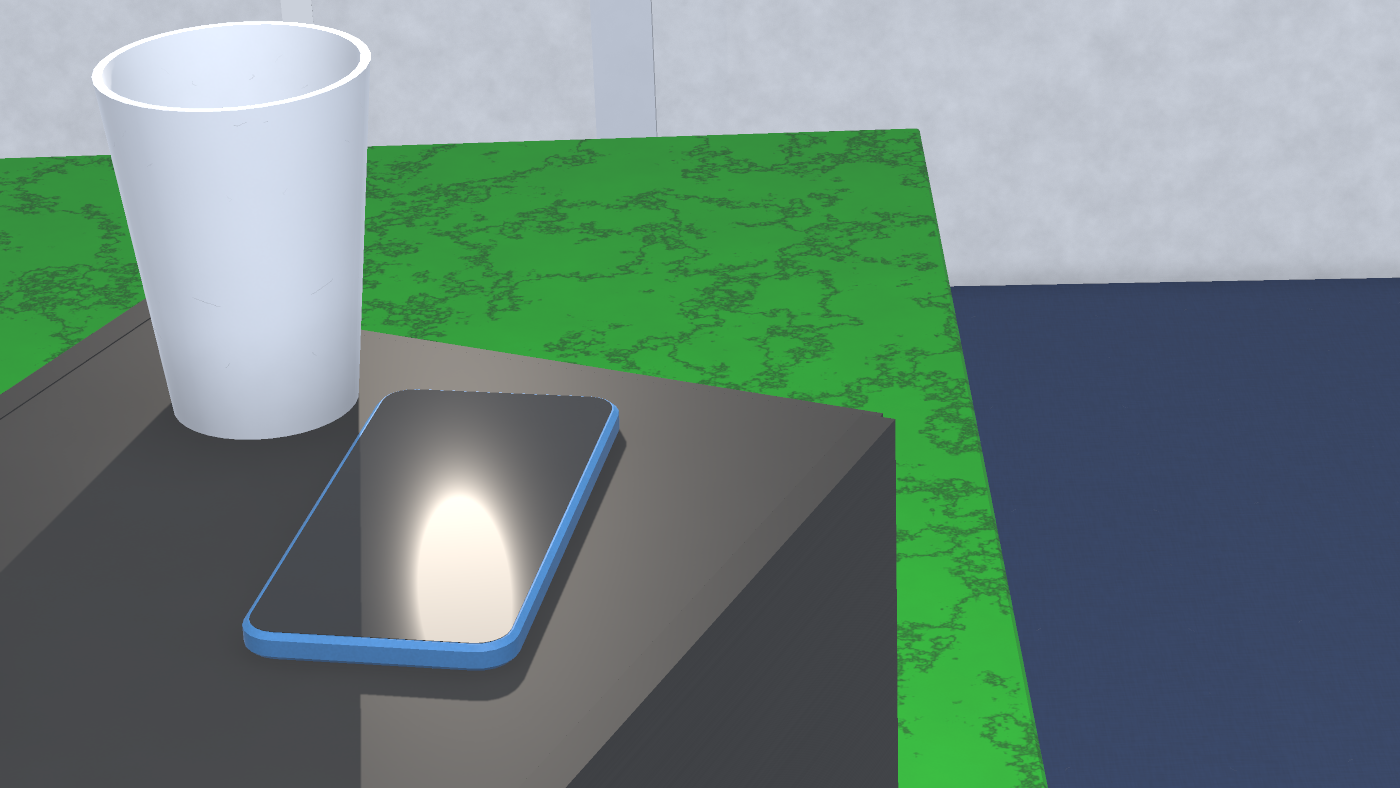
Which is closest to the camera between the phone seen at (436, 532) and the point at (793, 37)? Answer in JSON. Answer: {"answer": "phone seen at (436, 532)"}
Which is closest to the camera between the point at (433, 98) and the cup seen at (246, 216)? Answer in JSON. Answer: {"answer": "cup seen at (246, 216)"}
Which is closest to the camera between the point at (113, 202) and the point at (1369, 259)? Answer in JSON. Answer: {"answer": "point at (113, 202)"}
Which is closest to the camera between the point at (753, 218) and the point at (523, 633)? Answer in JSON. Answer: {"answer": "point at (523, 633)"}
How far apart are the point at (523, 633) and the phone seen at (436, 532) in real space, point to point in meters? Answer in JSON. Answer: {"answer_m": 0.06}
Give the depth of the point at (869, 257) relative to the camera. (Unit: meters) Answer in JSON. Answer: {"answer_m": 1.92}
